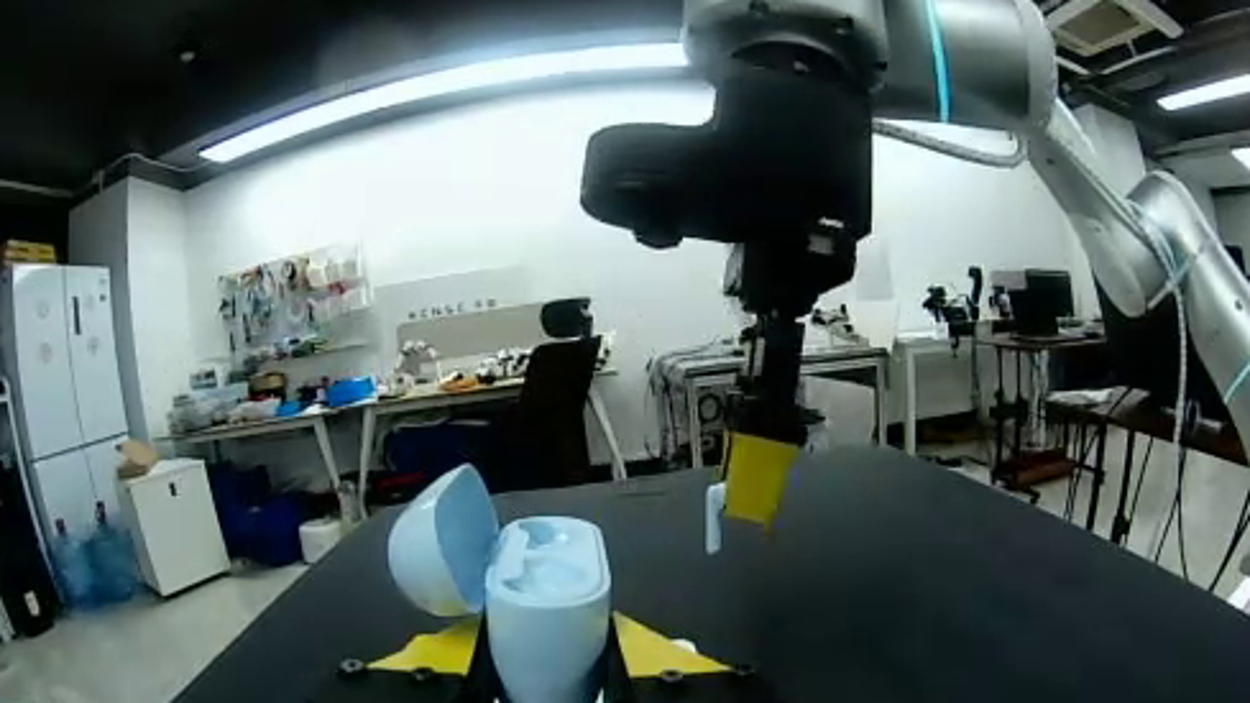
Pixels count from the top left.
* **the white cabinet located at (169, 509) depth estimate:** 210 cm
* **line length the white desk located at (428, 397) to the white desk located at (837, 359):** 191 cm
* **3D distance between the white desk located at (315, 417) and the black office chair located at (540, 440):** 129 cm
